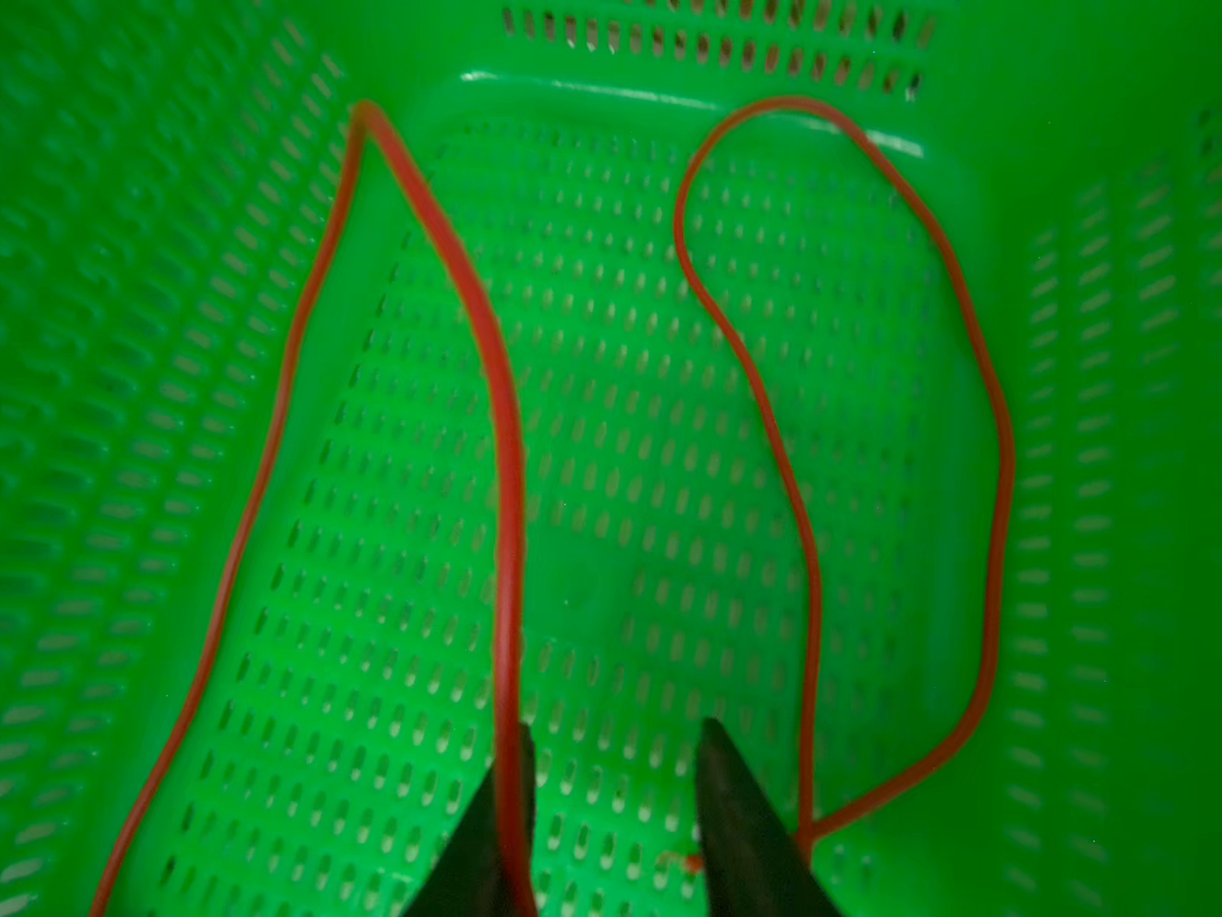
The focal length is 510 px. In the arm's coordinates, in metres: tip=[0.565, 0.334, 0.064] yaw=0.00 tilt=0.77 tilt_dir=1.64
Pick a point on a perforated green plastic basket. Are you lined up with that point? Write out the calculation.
Perforated green plastic basket: at (1133, 150)
Going straight down, the gripper lands at: (613, 715)
Offset right in the image: about 0.121 m
Offset up in the image: about 0.114 m
Image right, in the arm's axes = (cos(yaw), sin(yaw)) = (cos(0.00), sin(0.00)) = (1.000, 0.000)
Image up, in the arm's axes = (-sin(yaw), cos(yaw)) = (0.000, 1.000)
Move = offset right * image right + offset up * image up = 0.121 * (1.000, 0.000) + 0.114 * (0.000, 1.000) = (0.121, 0.114) m
Goal = tip + move = (0.565, 0.334) + (0.121, 0.114) = (0.686, 0.448) m
Length of the move = sqrt(0.121^2 + 0.114^2) = 0.166 m
Lined up (within 0.02 m)? 0.166 >= 0.02, so no
